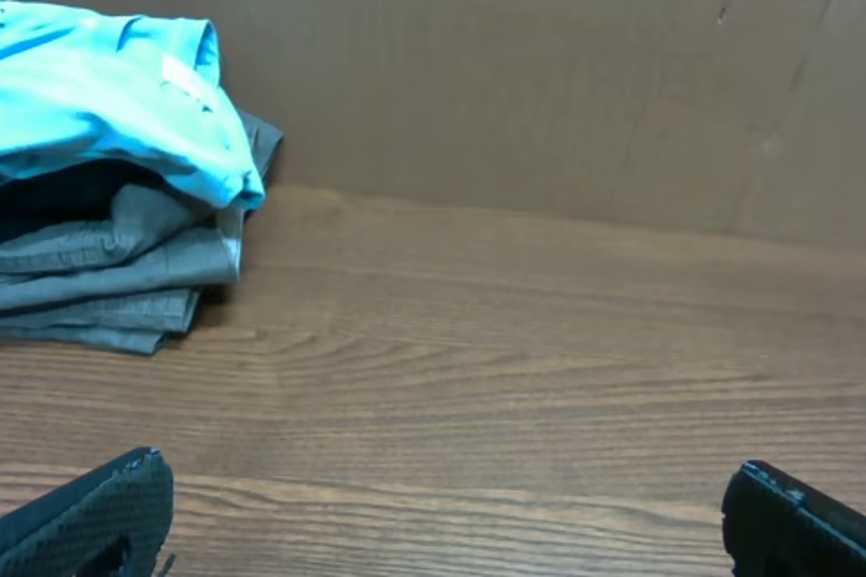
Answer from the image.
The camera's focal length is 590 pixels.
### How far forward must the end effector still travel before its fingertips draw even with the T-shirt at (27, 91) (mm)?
approx. 273 mm

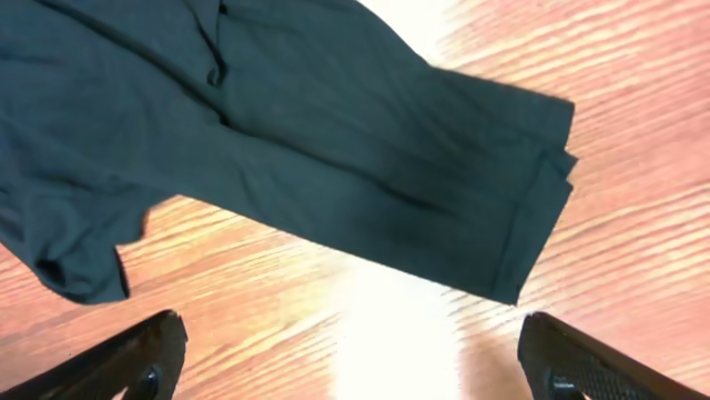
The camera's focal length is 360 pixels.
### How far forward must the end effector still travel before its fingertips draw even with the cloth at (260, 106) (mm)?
approx. 245 mm

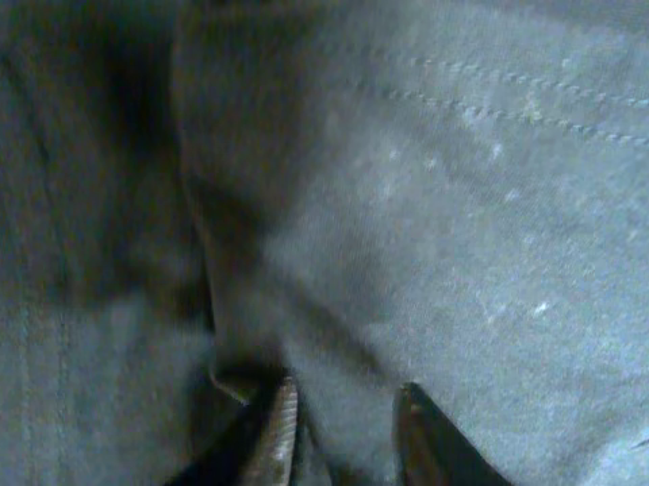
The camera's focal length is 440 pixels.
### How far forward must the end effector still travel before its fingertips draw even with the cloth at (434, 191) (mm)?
approx. 20 mm

